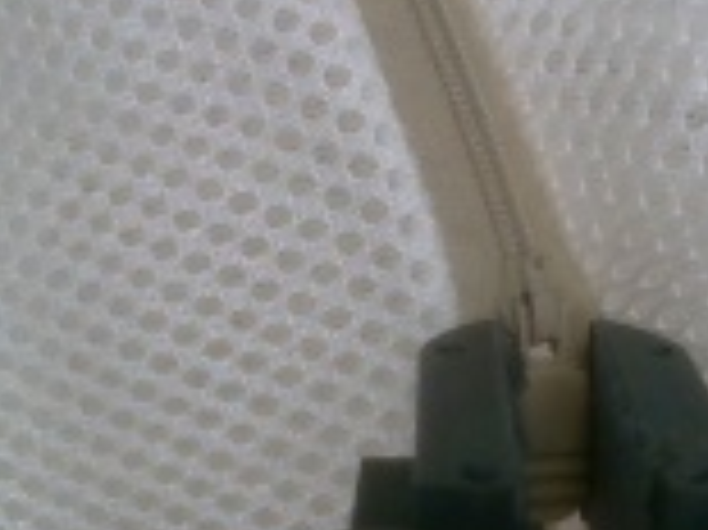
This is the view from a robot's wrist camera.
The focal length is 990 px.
dist the spot at column 84, row 217 to the spot at column 559, row 57 (cm) = 5
depth reading for the spot at column 705, row 212 (cm) = 10
zipper pixel = column 436, row 61
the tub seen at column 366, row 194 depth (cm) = not in the image
